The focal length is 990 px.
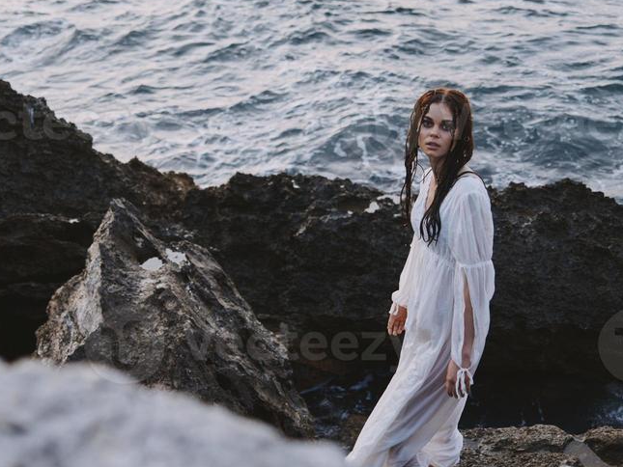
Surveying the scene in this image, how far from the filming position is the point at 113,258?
4961 millimetres

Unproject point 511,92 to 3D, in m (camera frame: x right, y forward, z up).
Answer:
(2.68, 13.68, 1.93)

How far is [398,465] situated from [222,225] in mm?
2719

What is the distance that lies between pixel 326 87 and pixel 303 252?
704cm

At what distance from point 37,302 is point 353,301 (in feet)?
7.29

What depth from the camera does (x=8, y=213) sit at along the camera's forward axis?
684 centimetres

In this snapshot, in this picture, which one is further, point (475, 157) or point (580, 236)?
point (475, 157)

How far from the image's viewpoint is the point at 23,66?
14.5 m

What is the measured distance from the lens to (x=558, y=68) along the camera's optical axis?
47.9ft

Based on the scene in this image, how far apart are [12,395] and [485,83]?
13.1 metres

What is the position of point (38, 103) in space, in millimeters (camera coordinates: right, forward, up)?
(-2037, 7149, 964)

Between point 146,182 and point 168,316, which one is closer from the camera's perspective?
point 168,316

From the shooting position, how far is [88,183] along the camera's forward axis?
7186 millimetres

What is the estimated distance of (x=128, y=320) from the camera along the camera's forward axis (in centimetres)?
472

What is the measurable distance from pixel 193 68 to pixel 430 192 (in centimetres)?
1020

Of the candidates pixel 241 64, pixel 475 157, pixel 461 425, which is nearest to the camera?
pixel 461 425

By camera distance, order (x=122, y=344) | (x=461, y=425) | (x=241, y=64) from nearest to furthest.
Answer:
1. (x=122, y=344)
2. (x=461, y=425)
3. (x=241, y=64)

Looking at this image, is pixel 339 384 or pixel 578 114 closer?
pixel 339 384

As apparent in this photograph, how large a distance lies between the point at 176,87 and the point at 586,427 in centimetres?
844

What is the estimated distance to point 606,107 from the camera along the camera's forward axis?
44.1 ft

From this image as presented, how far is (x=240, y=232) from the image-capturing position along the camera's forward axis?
7248 millimetres

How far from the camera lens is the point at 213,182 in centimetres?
1120

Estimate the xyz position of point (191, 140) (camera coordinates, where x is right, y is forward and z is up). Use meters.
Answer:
(-1.50, 12.25, 1.17)
